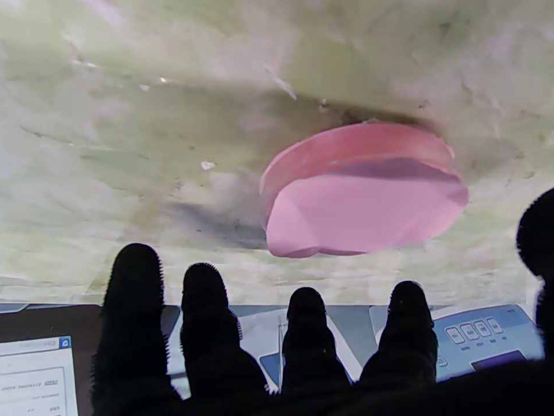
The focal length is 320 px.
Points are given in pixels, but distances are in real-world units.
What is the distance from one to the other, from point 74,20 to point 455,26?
9.3 centimetres

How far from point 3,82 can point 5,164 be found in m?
0.045

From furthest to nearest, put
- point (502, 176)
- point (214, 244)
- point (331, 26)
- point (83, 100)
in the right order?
point (214, 244) > point (502, 176) > point (83, 100) > point (331, 26)

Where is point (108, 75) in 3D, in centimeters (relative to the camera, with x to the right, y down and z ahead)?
(-4.6, -3.6, 9.1)

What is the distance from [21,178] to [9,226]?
0.176 ft

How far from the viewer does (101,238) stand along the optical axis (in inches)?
7.35

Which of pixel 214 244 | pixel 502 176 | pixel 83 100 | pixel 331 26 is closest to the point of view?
pixel 331 26

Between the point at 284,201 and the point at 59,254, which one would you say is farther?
the point at 59,254

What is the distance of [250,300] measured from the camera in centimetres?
34.3

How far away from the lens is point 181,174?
0.437 ft

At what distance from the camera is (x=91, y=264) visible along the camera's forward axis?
0.225 meters

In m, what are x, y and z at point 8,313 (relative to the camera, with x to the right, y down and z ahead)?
(-0.292, 0.115, 0.368)

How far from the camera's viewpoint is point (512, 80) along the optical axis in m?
0.092

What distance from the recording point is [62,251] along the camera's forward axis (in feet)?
0.661

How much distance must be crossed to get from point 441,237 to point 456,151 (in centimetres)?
10.1

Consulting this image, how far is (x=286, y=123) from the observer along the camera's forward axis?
0.108 metres

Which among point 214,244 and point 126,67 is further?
point 214,244

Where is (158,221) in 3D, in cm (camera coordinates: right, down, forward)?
(-6.1, 0.7, 17.0)

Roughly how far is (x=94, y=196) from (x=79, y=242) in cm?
6.1

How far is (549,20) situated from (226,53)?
0.279ft

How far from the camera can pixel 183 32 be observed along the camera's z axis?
8.0 cm

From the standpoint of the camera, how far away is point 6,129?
0.357ft

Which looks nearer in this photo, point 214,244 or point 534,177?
point 534,177
